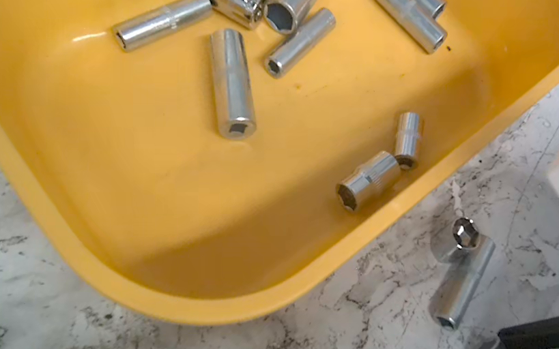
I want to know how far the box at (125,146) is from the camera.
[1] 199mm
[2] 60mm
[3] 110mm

[1]

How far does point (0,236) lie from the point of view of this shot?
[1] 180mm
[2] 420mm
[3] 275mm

[1]

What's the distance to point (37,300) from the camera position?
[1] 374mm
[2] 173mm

[2]

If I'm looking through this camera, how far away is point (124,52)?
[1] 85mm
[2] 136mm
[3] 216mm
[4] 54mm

[3]

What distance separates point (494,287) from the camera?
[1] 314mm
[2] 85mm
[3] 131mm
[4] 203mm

[4]

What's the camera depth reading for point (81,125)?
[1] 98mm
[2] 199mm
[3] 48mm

[2]

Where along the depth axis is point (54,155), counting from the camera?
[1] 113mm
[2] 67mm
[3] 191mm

[3]

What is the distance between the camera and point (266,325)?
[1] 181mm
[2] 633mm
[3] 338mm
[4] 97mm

[1]

